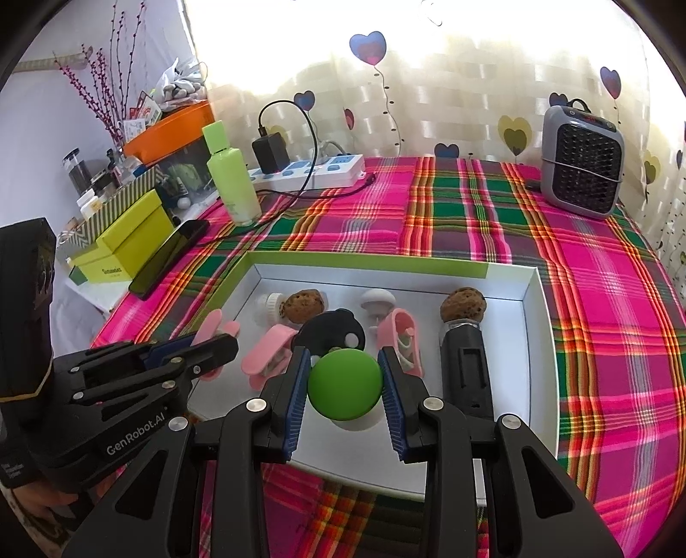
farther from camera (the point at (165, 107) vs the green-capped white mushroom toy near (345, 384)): The point at (165, 107)
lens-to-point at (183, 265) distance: 0.318 m
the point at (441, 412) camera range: 0.073 m
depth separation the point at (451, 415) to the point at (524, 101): 0.203 m
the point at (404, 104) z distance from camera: 0.363 m
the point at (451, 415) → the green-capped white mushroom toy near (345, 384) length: 0.047 m
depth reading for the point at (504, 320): 0.162 m
